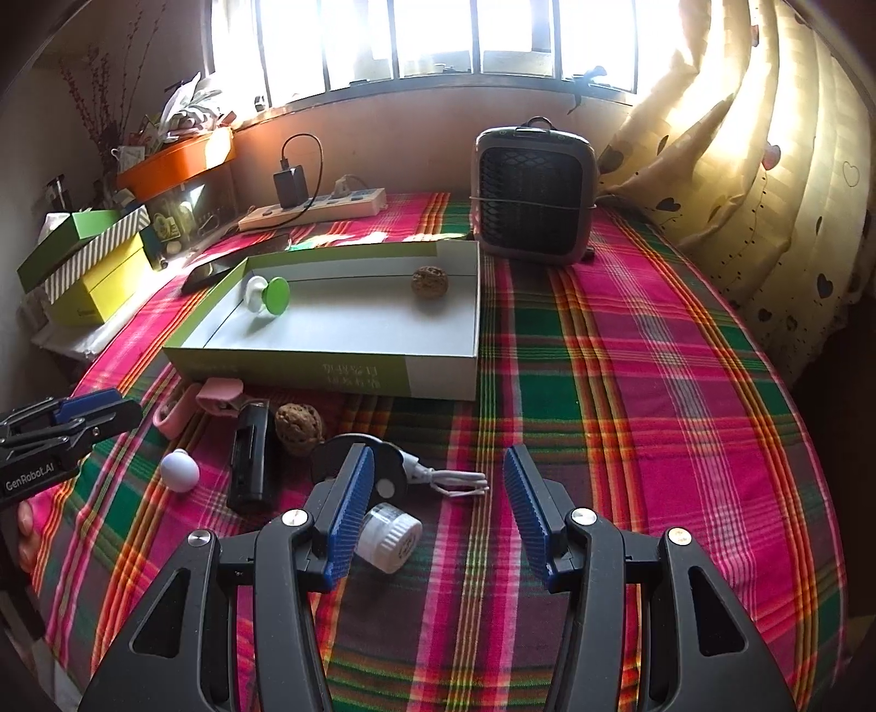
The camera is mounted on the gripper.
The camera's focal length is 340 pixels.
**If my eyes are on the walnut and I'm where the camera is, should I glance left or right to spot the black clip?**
left

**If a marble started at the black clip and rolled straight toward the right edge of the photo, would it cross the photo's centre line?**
yes

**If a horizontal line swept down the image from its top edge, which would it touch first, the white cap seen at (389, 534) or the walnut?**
the walnut

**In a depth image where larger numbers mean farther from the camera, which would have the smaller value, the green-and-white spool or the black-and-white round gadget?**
the black-and-white round gadget

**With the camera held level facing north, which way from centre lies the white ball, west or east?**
west

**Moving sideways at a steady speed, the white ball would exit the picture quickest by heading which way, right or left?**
left

